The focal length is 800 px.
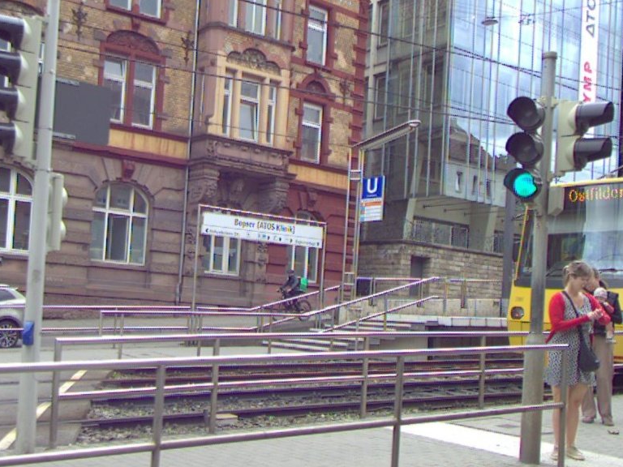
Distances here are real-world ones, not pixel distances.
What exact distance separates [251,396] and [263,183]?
19.0 meters

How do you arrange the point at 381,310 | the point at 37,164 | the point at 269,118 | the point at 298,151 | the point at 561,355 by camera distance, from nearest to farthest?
the point at 37,164 → the point at 561,355 → the point at 381,310 → the point at 269,118 → the point at 298,151

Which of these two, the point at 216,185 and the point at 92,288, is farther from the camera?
the point at 216,185

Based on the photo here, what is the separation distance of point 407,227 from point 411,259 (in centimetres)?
395

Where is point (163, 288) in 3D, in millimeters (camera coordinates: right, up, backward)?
(-5066, -1784, -26826)

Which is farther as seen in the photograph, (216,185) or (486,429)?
(216,185)

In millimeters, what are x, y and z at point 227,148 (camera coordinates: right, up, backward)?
(-2921, 2789, -27488)

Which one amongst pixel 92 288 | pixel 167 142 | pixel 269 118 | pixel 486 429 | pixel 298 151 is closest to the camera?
pixel 486 429

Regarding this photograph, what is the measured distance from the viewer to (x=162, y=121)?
27.1 meters

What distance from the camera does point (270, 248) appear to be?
30017mm

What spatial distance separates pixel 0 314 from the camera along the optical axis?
16.7m

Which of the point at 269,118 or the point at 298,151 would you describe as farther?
the point at 298,151

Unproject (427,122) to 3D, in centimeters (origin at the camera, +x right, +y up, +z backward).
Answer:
(489, 464, -3685)

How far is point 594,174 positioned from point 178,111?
16045 mm

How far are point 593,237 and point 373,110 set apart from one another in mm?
23007

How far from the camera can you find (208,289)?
92.0ft

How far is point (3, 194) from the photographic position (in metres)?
23.6

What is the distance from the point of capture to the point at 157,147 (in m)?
26.8

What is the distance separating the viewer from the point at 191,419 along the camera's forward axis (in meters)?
8.58

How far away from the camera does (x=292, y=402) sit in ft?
31.9

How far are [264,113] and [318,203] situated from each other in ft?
14.1

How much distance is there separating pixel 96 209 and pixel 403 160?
48.8 feet

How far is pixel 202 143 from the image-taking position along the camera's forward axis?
2708 cm
